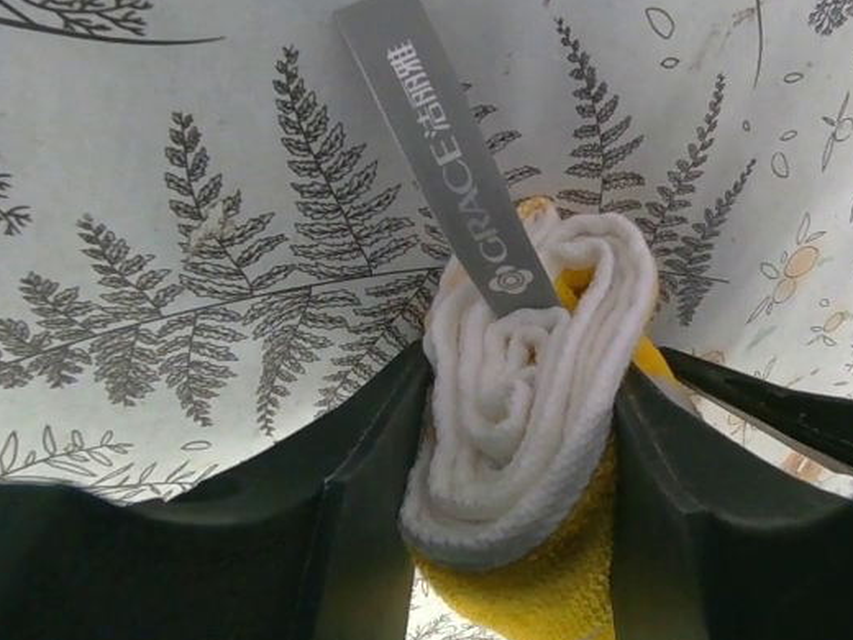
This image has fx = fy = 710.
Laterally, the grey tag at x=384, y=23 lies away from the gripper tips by 1.8 cm to the left.
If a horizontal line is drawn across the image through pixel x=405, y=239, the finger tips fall below it.
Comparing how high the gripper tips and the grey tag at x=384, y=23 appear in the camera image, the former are lower.
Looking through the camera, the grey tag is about 10.5 cm away.
